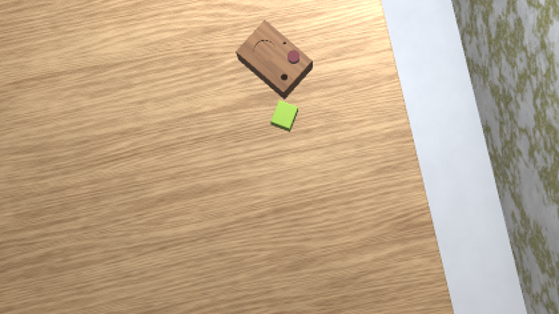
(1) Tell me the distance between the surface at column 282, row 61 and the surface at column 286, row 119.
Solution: approx. 83 millimeters
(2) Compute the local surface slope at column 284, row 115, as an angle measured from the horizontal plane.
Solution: approx. 0°
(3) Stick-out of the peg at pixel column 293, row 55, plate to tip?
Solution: approx. 10 millimeters
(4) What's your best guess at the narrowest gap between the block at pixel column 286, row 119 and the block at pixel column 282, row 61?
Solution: approx. 8 millimeters
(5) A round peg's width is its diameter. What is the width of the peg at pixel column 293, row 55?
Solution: approx. 18 millimeters
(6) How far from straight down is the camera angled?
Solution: approx. 11°
